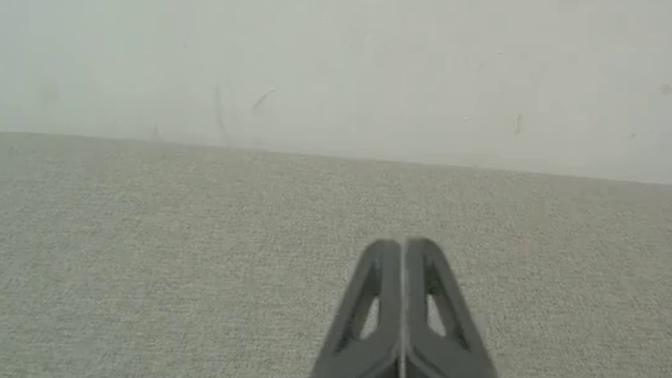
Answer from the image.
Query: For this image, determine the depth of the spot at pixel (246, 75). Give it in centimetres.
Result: In this image, the depth of the spot at pixel (246, 75) is roughly 54.9 cm.
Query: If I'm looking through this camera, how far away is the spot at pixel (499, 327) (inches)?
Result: Measured from the camera, the spot at pixel (499, 327) is 10.8 in away.
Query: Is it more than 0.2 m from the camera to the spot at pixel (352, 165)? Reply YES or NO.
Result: YES
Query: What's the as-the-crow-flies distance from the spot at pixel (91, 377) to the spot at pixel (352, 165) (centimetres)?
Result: The straight-line distance between the spot at pixel (91, 377) and the spot at pixel (352, 165) is 23.0 cm.
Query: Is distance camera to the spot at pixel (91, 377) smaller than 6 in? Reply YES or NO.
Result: NO
